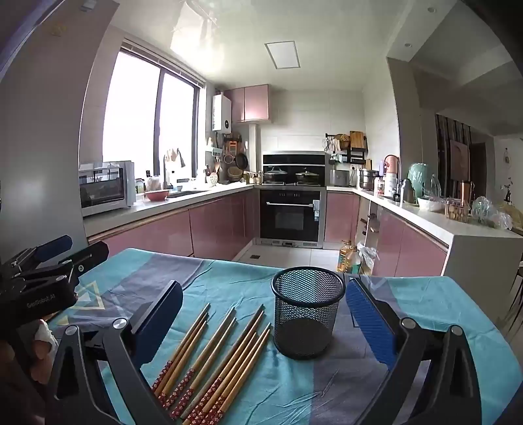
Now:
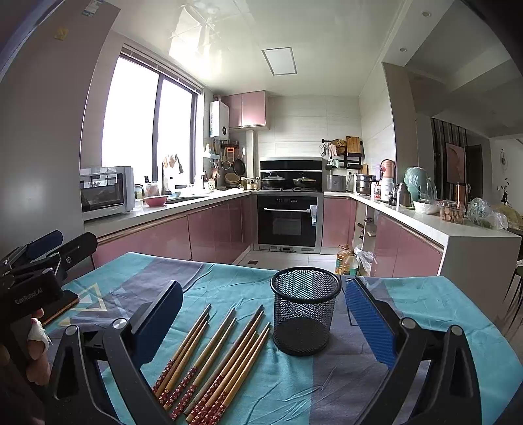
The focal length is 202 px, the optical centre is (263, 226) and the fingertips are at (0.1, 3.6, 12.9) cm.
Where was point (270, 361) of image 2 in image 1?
[270, 364]
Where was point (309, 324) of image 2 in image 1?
[311, 327]
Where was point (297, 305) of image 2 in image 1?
[299, 309]
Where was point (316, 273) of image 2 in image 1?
[320, 273]
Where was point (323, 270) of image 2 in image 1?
[326, 271]
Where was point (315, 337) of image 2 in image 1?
[316, 340]
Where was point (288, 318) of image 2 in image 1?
[289, 319]
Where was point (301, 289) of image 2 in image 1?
[303, 291]
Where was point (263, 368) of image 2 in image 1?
[262, 371]
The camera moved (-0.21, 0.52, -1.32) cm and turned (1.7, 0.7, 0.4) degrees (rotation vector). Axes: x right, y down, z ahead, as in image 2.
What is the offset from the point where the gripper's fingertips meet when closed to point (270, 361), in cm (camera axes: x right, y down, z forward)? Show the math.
Same point in image 1: (270, 364)
Lens distortion: too large to triangulate
Depth: about 21.5 cm
Right of the camera: about 0.9 cm
Down from the camera: about 17.2 cm
Offset = (right, down, depth) - fingertips = (0.9, 17.2, 21.5) - (0.1, 3.6, 12.9) = (0.8, 13.6, 8.6) cm
Between the fingers? no
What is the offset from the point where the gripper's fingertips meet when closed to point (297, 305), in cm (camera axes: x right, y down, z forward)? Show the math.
Same point in image 1: (299, 309)
Lens distortion: small
Without the rotation = (299, 309) rotated by (-1.7, -0.7, -0.4) degrees = (298, 316)
Parallax in y = 316 - 305 = 11 px
Pixels from centre = 316 - 226 = 90 px
Depth = (focal length * move down - pixels from centre * move ahead) / parallax = (202 * 0.52 - 90 * (-1.32)) / 11 = (105.04 - (-118.8)) / 11 = 223.84 / 11 = 20.3 cm
Right of the camera: about 3.7 cm
Down from the camera: about 8.6 cm
Offset = (right, down, depth) - fingertips = (3.7, 8.6, 20.3) - (0.1, 3.6, 12.9) = (3.6, 5.0, 7.4) cm
Between the fingers? no
